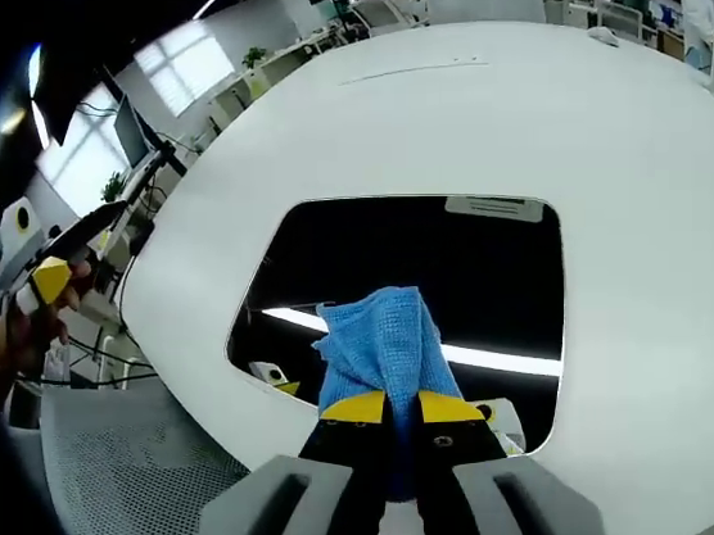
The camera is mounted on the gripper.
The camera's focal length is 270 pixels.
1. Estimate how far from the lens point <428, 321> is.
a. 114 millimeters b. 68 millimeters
a.
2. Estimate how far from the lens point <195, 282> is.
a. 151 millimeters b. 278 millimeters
b.
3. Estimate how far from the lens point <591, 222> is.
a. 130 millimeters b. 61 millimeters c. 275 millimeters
a.
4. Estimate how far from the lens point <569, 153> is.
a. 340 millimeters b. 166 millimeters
b.
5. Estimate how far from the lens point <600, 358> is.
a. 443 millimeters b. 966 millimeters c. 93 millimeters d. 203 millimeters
c.
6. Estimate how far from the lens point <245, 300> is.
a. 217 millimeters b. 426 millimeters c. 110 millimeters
a.
